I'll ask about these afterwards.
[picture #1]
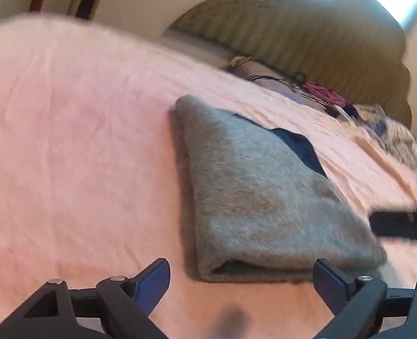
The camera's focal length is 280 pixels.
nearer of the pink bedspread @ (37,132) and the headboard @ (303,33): the pink bedspread
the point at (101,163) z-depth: 9.0 in
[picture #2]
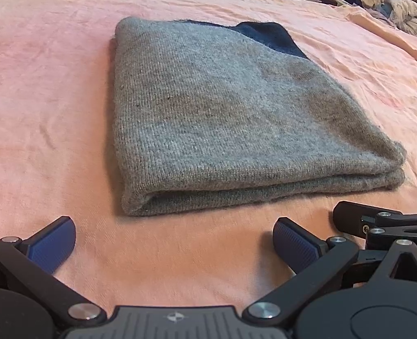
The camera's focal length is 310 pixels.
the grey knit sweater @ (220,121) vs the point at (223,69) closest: the grey knit sweater @ (220,121)
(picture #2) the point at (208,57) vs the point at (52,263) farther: the point at (208,57)
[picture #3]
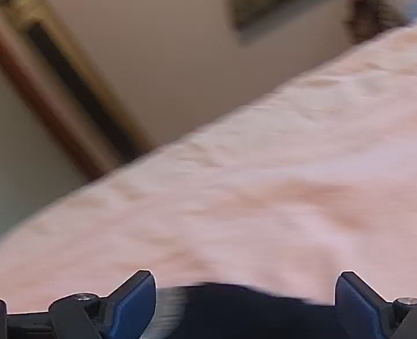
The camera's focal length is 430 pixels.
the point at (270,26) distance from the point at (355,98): 35.7 in
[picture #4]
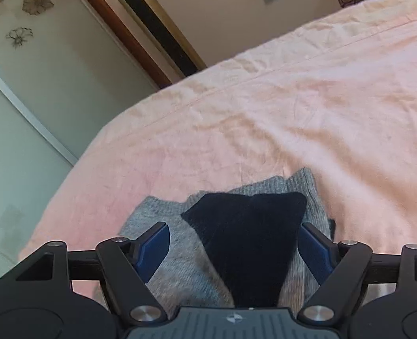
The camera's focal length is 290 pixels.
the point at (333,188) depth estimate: 8.3 in
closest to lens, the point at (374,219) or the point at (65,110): the point at (374,219)
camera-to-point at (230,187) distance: 11.9 in
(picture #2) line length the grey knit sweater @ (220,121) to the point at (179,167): 2.0 in
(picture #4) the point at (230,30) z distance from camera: 50.1 in
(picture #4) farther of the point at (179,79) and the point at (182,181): the point at (179,79)
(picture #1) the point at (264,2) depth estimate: 50.6 in
